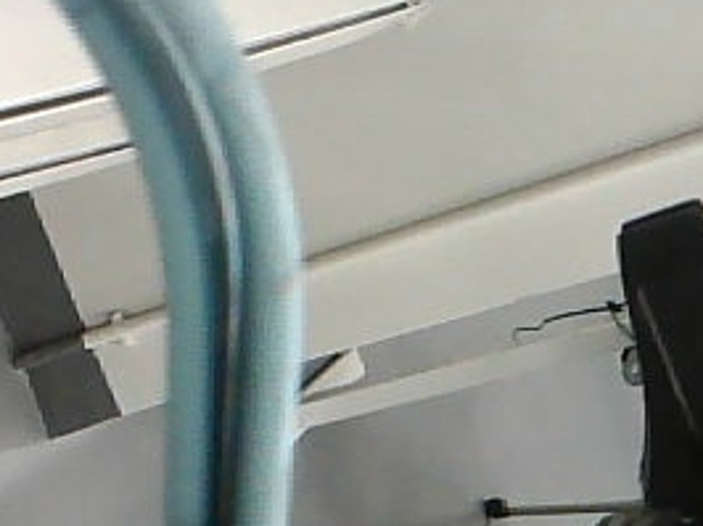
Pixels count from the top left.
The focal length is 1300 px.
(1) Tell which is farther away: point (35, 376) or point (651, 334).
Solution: point (35, 376)
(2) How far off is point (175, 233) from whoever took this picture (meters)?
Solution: 0.09 meters
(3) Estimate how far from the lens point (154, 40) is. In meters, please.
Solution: 0.08 meters
